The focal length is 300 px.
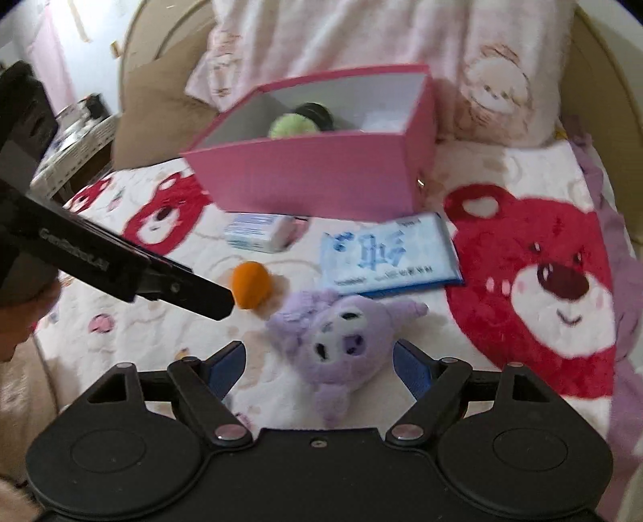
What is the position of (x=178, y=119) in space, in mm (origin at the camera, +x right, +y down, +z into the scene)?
(-316, -357, 550)

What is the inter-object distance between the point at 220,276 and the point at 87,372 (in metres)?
0.222

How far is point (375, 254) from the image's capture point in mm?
254

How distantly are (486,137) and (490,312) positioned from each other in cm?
25.9

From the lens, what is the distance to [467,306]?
20.6cm

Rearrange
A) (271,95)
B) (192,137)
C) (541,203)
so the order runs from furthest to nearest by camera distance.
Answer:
(192,137) > (271,95) > (541,203)

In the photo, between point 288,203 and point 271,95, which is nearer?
point 288,203

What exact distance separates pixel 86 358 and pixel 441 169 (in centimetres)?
50.9

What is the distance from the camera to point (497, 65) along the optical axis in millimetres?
244

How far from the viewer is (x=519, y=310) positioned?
185 millimetres

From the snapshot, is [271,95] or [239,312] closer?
[239,312]

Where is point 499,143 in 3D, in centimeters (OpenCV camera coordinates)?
(23.8, -17.5, 31.1)

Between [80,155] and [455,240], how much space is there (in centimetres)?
166.1

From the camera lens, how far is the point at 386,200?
26.7cm

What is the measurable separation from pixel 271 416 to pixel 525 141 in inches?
16.50

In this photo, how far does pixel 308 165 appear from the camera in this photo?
267 millimetres

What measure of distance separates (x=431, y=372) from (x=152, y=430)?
0.085 m

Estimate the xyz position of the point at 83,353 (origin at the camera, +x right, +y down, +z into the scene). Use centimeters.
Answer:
(-31.7, 10.3, 30.0)

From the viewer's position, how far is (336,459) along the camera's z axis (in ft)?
0.164

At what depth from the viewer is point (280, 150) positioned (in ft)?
0.867

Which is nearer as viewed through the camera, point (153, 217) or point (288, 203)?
point (288, 203)

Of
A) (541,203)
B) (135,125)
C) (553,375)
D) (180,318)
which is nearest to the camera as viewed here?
(553,375)

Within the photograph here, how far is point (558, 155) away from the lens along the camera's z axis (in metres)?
0.261
